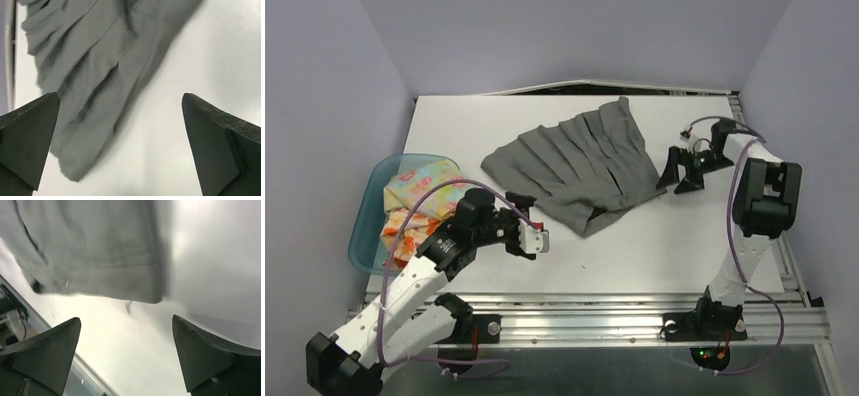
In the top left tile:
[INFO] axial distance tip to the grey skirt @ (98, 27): 208 millimeters.
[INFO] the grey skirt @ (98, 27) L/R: Left.
